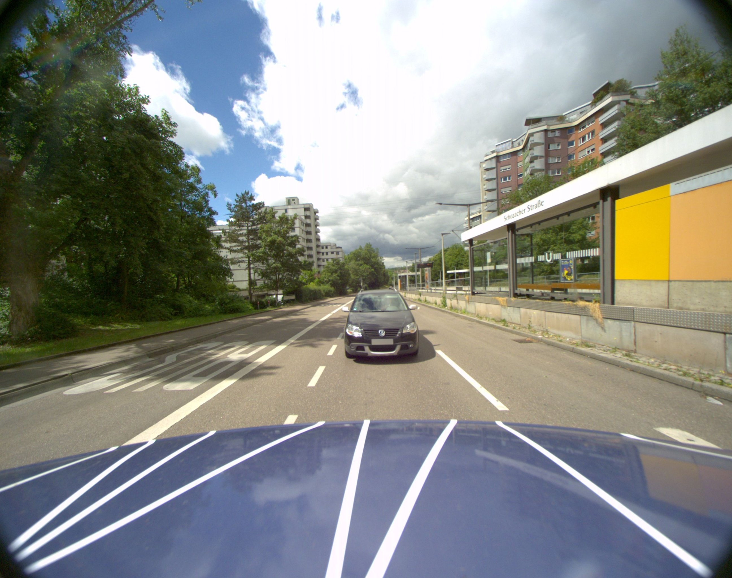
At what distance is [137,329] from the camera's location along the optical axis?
38.5 feet

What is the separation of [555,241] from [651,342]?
112 feet

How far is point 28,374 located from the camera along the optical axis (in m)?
5.29

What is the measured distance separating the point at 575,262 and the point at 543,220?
205 cm

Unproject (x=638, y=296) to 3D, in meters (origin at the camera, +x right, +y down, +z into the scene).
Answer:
(4.91, 0.09, 4.66)

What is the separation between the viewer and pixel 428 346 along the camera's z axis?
7092 mm

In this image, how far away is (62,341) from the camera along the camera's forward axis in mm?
8184

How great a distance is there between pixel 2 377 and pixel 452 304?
16.0 meters

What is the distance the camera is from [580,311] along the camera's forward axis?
233 inches

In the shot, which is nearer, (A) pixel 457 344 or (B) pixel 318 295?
(A) pixel 457 344

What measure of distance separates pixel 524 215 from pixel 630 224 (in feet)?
10.4

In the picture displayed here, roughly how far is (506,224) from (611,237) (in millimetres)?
3859

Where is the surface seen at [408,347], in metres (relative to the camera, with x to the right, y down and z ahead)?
(0.84, 1.15, 5.27)

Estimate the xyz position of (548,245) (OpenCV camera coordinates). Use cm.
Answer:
(2286, -586, 3246)

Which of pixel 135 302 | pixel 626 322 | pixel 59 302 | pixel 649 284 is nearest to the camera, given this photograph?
pixel 649 284

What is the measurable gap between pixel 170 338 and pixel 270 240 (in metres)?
15.3

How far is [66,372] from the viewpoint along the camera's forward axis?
17.6 feet

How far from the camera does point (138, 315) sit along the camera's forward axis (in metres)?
13.9

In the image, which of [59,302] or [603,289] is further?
[59,302]

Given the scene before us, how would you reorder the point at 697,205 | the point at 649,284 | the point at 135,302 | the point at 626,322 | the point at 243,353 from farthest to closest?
1. the point at 135,302
2. the point at 243,353
3. the point at 626,322
4. the point at 649,284
5. the point at 697,205

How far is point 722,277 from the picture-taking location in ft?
11.6

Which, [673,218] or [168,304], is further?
[168,304]

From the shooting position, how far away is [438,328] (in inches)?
393
